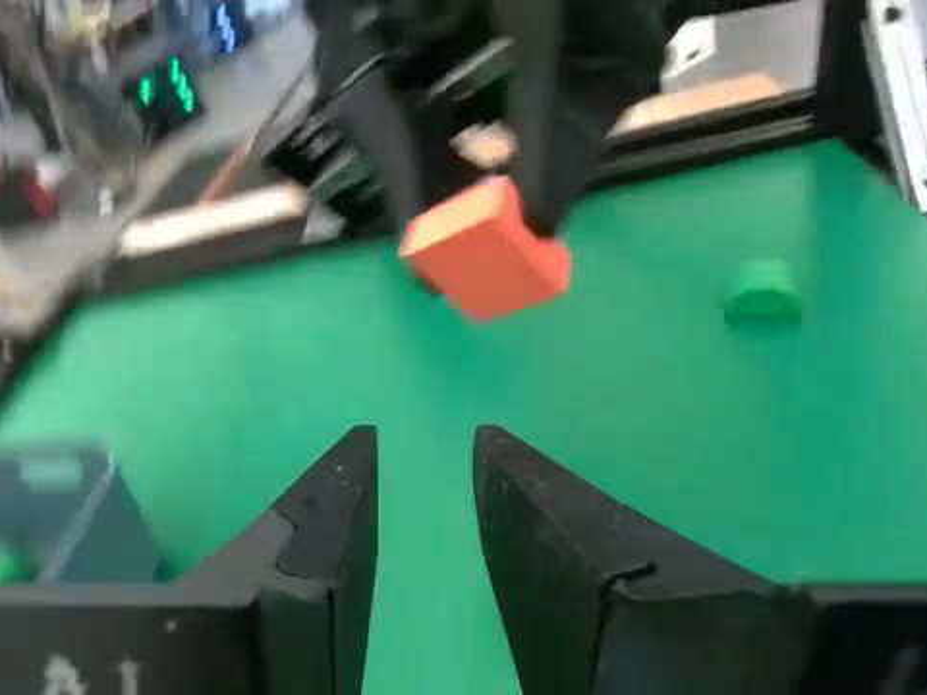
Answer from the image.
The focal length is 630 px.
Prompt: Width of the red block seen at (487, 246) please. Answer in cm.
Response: 2.9 cm

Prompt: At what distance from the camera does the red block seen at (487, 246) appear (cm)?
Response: 15.6 cm

